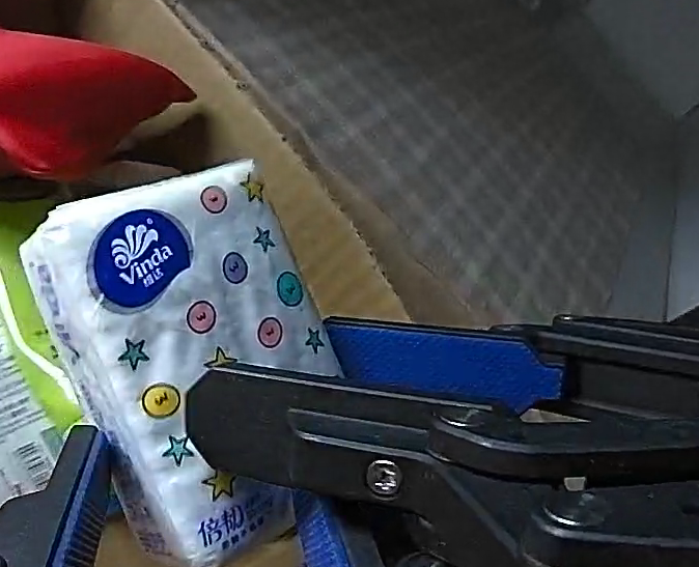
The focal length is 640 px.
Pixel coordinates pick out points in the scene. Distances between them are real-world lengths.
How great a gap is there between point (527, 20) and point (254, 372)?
89.8 centimetres

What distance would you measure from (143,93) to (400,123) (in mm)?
258

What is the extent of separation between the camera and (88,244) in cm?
10.7

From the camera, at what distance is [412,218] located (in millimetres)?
390

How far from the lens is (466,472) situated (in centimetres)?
7.7

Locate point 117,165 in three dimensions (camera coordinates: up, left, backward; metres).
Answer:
(0.047, 0.090, -0.235)

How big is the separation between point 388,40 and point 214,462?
0.474 metres

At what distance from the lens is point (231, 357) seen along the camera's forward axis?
4.78 inches

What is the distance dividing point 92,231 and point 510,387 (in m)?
0.093

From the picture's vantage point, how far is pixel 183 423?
0.369ft

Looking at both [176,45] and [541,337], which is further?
[176,45]

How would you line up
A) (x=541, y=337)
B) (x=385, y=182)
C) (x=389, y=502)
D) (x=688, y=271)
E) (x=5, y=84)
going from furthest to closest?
(x=688, y=271) > (x=385, y=182) > (x=5, y=84) > (x=541, y=337) > (x=389, y=502)

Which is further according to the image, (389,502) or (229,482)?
(229,482)

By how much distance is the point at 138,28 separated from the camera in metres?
0.256

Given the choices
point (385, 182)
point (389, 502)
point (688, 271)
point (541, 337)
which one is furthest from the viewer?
point (688, 271)

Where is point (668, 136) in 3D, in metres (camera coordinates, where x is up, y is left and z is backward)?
(0.262, -0.609, -1.067)

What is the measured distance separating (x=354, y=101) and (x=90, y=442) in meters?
0.356

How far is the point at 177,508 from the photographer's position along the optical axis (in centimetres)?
11.0

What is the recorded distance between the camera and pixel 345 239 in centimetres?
24.0

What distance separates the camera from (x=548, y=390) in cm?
13.5

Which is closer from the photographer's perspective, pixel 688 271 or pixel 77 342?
pixel 77 342

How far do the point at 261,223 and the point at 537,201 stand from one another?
43.0cm

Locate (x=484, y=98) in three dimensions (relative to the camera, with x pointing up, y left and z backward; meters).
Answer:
(0.168, -0.131, -0.570)
